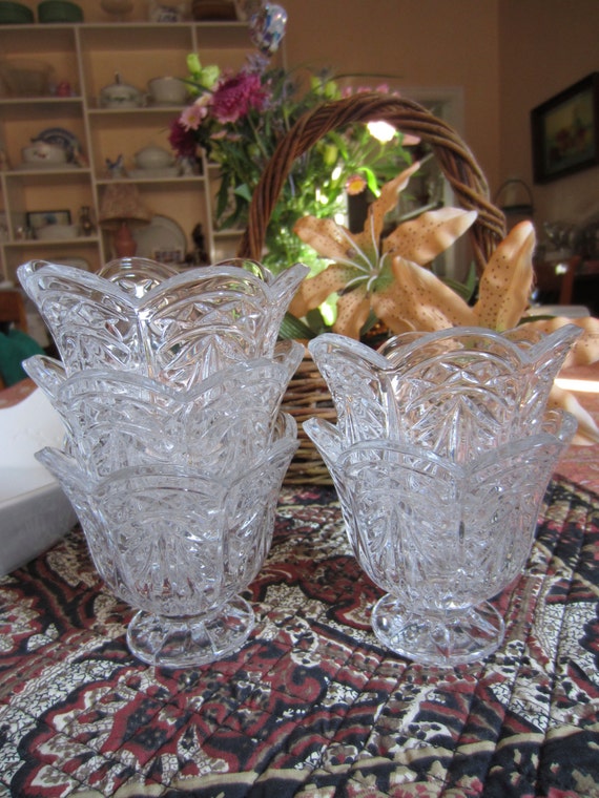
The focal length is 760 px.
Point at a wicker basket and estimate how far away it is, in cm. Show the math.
Position in the image: (272, 184)
Endpoints: (285, 480), (405, 102)
Span in the image = √((405 - 285)² + (480 - 102)²) = 397 px
Real span ≈ 29.0 cm
Distance from the camera = focal length × real span / span in the image = 760 × 29.0 / 397 = 55.5 cm
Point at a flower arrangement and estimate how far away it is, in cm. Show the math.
Position in the image: (255, 137)
Endpoints: (188, 84), (377, 193)
Span in the image = √((377 - 188)² + (193 - 84)²) = 218 px
Real span ≈ 26.2 cm
Distance from the camera = focal length × real span / span in the image = 760 × 26.2 / 218 = 91.3 cm
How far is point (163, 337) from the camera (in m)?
0.441
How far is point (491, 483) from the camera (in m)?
0.350
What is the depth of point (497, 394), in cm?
38.9
